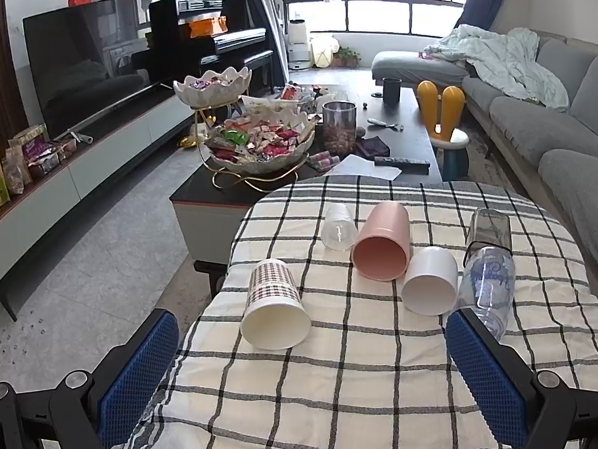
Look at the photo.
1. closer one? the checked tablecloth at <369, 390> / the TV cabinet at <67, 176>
checked tablecloth
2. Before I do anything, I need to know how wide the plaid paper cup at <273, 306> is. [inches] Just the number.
2.5
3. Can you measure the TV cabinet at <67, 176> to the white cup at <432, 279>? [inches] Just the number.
59.6
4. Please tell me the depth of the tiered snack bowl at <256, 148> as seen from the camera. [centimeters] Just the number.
77.3
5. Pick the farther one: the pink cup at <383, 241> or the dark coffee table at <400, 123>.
dark coffee table
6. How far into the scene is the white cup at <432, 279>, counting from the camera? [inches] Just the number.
13.3
